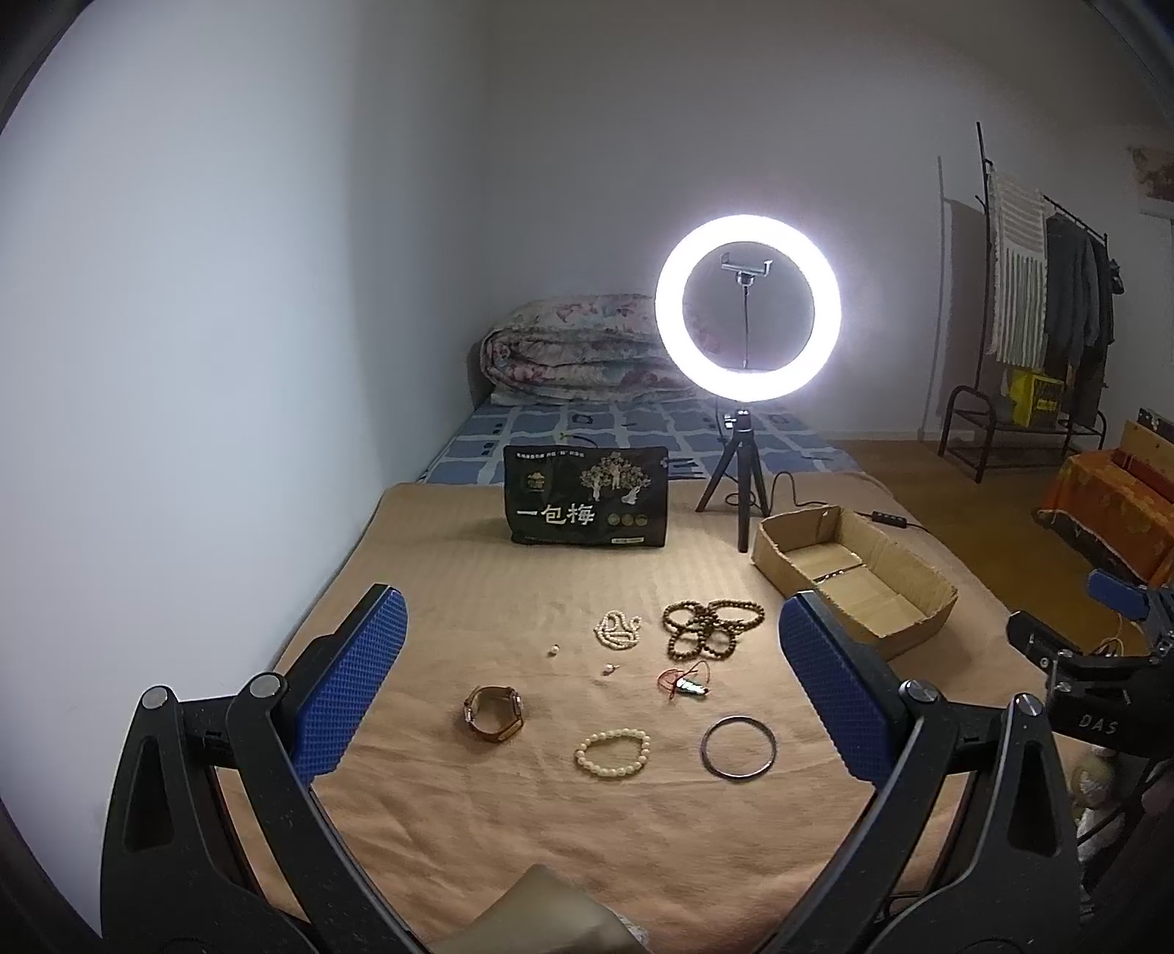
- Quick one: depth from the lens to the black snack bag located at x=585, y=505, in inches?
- approximately 25.3 inches
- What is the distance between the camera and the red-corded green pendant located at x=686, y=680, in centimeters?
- approximately 41.2 centimeters
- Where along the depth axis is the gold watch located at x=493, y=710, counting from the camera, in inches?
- approximately 15.0 inches
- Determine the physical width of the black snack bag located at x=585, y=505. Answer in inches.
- approximately 5.7 inches
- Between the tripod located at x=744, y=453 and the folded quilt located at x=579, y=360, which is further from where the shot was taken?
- the folded quilt
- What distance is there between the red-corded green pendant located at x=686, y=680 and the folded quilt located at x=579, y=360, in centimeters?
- approximately 109.0 centimeters
